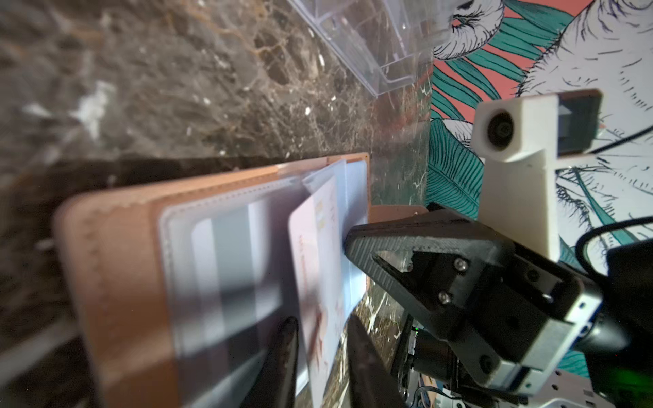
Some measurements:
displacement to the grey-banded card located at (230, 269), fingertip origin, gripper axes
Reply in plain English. You'd move 25 millimetres left, 40 millimetres up and 10 millimetres back.
